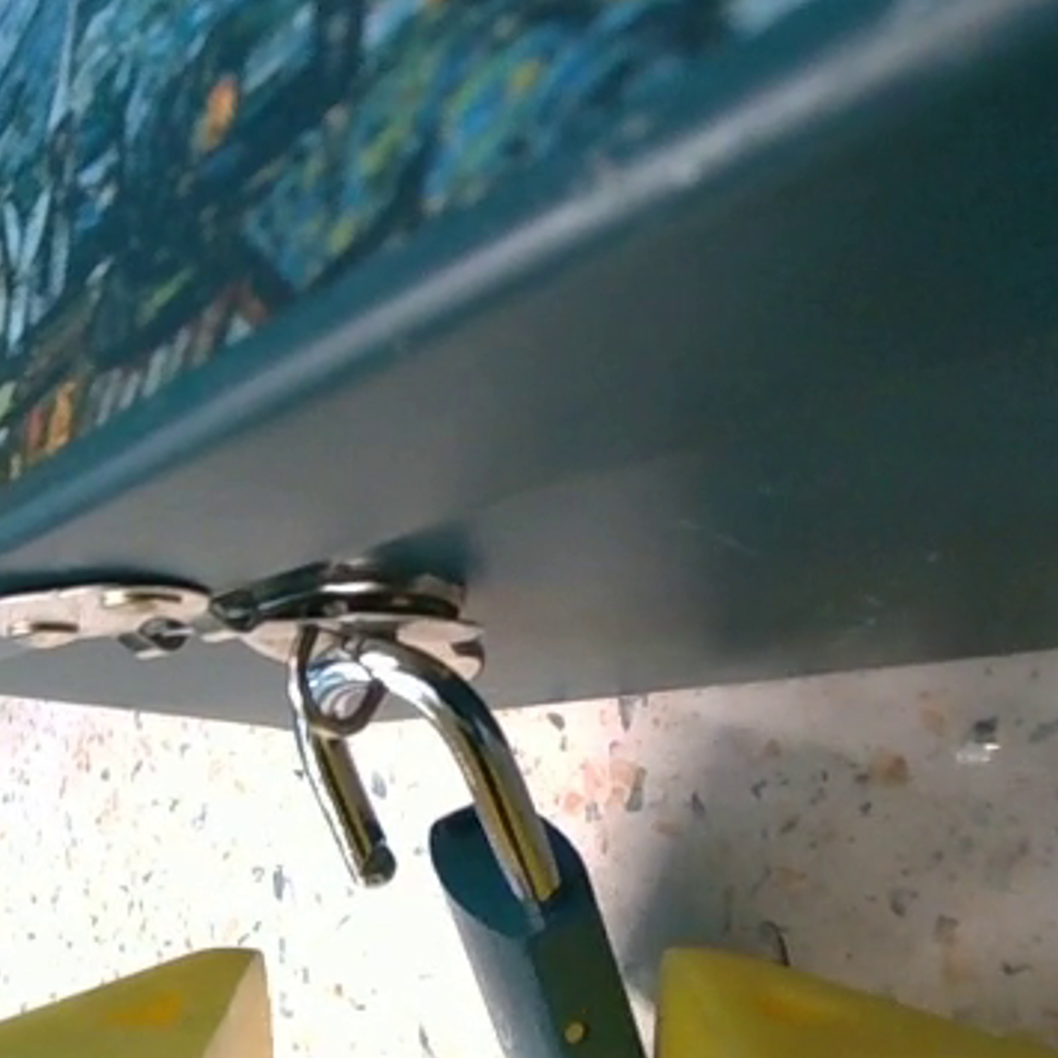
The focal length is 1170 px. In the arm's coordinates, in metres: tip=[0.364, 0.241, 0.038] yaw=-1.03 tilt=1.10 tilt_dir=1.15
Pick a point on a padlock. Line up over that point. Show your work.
Padlock: at (545, 994)
Where the gripper would land: (492, 1005)
Offset right in the image: about 0.006 m
Offset up in the image: about 0.001 m
Image right, in the arm's axes = (cos(yaw), sin(yaw)) = (cos(-1.03), sin(-1.03)) = (0.515, -0.857)
Image up, in the arm's axes = (-sin(yaw), cos(yaw)) = (0.857, 0.515)
Move = offset right * image right + offset up * image up = 0.006 * (0.515, -0.857) + 0.001 * (0.857, 0.515) = (0.004, -0.005) m
New position = tip + move = (0.364, 0.241) + (0.004, -0.005) = (0.368, 0.236) m
Distance to move = sqrt(0.004^2 + (-0.005)^2) = 0.006 m
Already lined up (within 0.02 m)? 0.006 < 0.02, so yes
